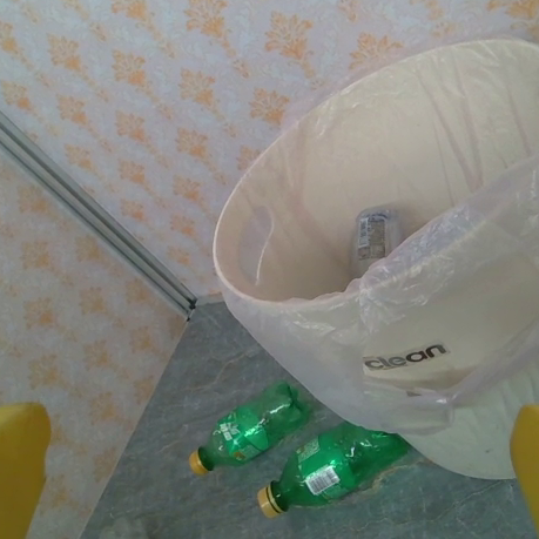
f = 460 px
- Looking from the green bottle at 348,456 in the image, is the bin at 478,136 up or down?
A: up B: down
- A: up
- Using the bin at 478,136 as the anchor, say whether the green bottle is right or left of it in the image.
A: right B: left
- B: left
